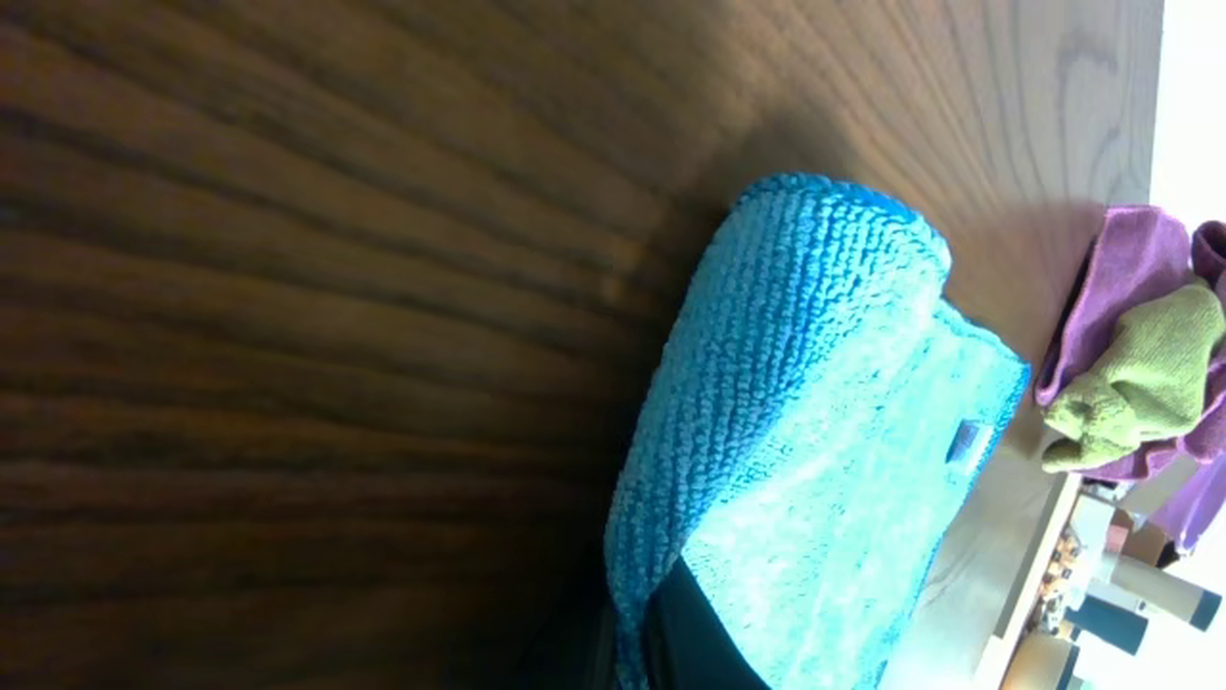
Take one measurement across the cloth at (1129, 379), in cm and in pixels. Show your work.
Real span ≈ 6.6 cm
Edges: (1113, 338), (1154, 439)
Span in pixels = √((1154 - 1113)² + (439 - 338)²) = 109 px
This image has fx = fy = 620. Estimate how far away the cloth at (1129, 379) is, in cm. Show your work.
Depth = focal length · real span / span in pixels = 620 · 6.6 / 109 = 37.5 cm
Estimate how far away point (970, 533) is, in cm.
39.4
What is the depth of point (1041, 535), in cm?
90.1
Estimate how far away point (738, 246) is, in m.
0.087
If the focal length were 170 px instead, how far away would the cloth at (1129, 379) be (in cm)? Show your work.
Depth = focal length · real span / span in pixels = 170 · 6.6 / 109 = 10.3 cm
